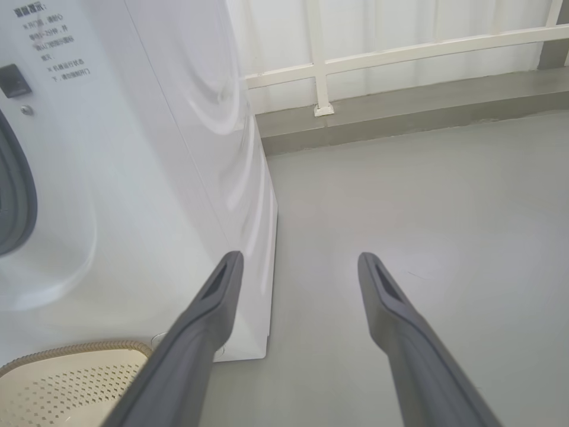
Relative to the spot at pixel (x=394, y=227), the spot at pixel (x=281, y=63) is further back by 412 mm.
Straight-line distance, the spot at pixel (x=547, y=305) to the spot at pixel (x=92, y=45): 698 mm.
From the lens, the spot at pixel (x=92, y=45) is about 203 mm away.
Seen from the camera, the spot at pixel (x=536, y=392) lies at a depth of 374 mm.
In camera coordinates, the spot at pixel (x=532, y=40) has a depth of 1012 mm.
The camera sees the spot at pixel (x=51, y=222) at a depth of 322 mm.
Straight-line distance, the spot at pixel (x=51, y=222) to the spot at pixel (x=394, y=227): 653 mm.
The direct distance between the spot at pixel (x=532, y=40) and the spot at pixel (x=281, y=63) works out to 888 mm.
